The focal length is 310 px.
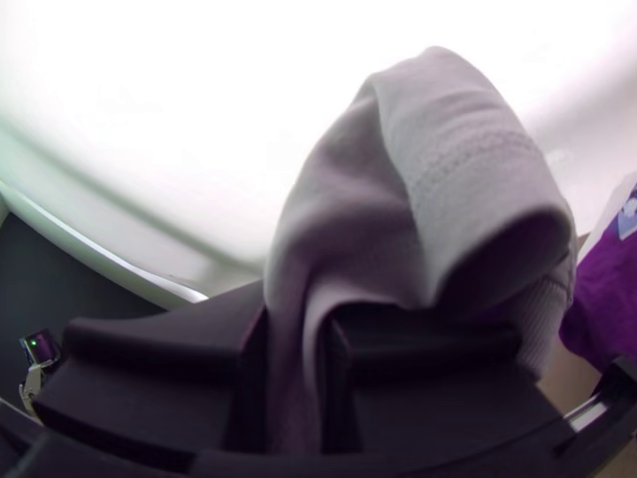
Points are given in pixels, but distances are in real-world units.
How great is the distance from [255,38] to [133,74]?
0.667 ft

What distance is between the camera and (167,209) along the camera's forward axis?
0.644 meters

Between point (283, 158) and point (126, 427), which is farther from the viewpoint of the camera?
point (283, 158)

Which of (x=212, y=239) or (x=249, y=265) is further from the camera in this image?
(x=249, y=265)

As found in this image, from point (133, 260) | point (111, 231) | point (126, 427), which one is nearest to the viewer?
point (126, 427)

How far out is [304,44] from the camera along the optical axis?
27.9 centimetres

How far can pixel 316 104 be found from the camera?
0.349m

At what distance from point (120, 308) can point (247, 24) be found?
1.693 meters

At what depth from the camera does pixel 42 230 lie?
3.506ft

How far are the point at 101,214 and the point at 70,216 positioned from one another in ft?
0.835

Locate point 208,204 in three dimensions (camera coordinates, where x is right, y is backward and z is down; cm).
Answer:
(-22.5, -59.2, -6.9)

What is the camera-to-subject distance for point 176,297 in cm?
127.9

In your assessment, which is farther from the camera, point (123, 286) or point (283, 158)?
point (123, 286)

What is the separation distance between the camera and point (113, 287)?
4.683 ft

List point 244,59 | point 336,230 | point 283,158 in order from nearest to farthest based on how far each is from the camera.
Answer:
point 336,230, point 244,59, point 283,158

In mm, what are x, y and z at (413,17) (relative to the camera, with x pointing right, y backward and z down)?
(100, -231, -214)

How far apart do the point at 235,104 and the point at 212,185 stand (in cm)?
20.9

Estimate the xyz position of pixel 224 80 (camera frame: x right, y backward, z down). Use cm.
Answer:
(-11.8, -33.2, -19.9)

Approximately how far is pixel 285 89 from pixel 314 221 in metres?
0.315

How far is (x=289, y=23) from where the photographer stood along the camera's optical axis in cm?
25.8

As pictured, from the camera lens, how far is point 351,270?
7.9 cm

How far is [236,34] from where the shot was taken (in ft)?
0.897

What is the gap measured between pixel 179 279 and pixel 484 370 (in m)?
1.155
